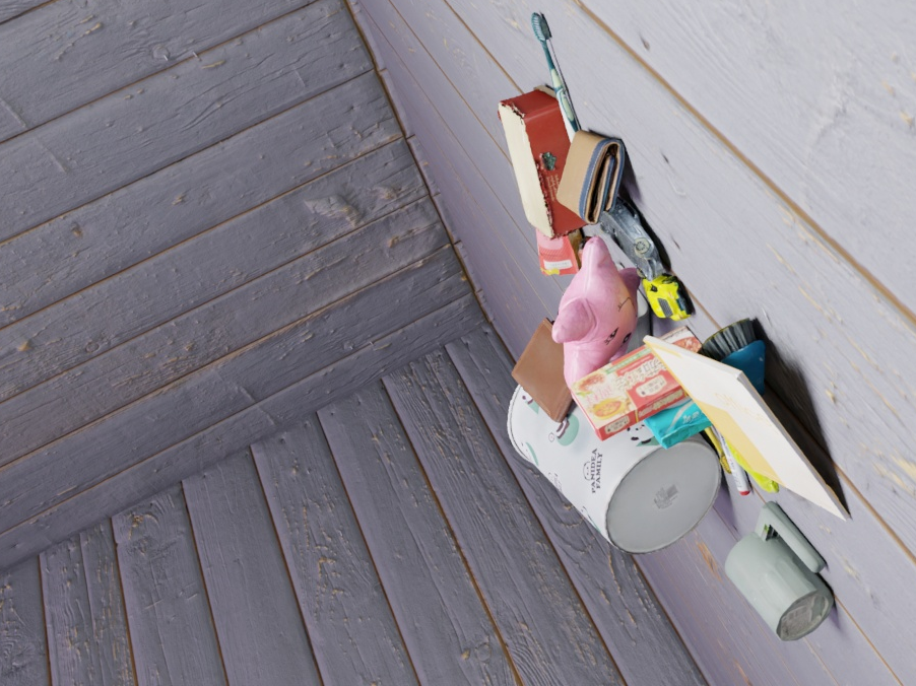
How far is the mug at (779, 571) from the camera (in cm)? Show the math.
Edge pixels: (745, 535), (820, 625)
Physical size ≈ 13.4 cm
Apparent size = √((820 − 745)² + (625 − 535)²) = 117 px
Focal length ≈ 930 px
Distance = focal length × physical size / apparent size = 930 × 13.4 / 117 = 106.5 cm
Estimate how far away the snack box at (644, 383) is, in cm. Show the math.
Edge pixels: (578, 406), (701, 343)
Physical size ≈ 15.3 cm
Apparent size = √((701 − 578)² + (406 − 343)²) = 138 px
Distance = focal length × physical size / apparent size = 930 × 15.3 / 138 = 103.1 cm
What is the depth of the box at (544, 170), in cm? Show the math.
Edge pixels: (525, 92), (561, 235)
Physical size ≈ 17.8 cm
Apparent size = √((561 − 525)² + (235 − 92)²) = 147 px
Distance = focal length × physical size / apparent size = 930 × 17.8 / 147 = 112.6 cm
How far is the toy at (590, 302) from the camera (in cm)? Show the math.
Edge pixels: (618, 267), (568, 386)
Physical size ≈ 15.0 cm
Apparent size = √((618 − 568)² + (386 − 267)²) = 129 px
Distance = focal length × physical size / apparent size = 930 × 15.0 / 129 = 108.1 cm
